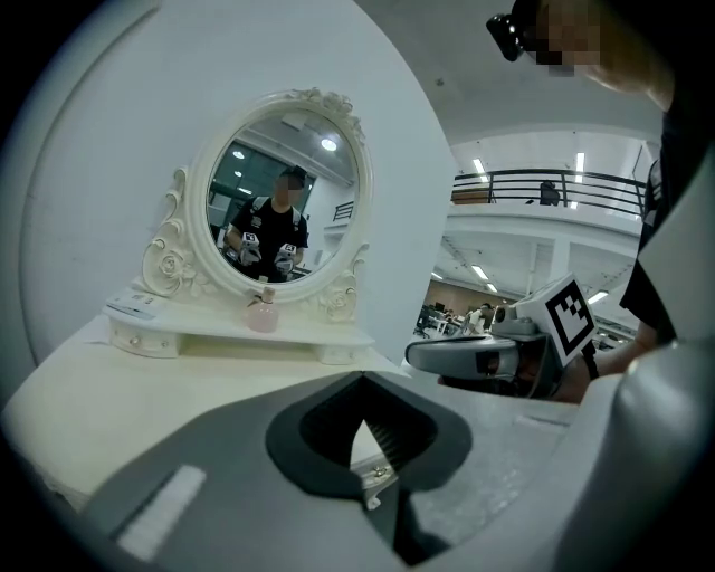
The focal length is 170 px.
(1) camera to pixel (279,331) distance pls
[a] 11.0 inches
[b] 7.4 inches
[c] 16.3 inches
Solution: c
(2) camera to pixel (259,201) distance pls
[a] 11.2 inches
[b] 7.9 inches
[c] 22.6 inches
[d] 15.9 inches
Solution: d
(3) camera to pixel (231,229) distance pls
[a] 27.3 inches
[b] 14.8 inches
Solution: b
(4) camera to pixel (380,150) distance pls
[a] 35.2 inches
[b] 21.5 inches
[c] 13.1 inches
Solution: b
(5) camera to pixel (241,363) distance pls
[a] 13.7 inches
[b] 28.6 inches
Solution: a
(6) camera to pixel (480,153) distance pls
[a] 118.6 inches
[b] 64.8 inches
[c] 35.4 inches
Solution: a
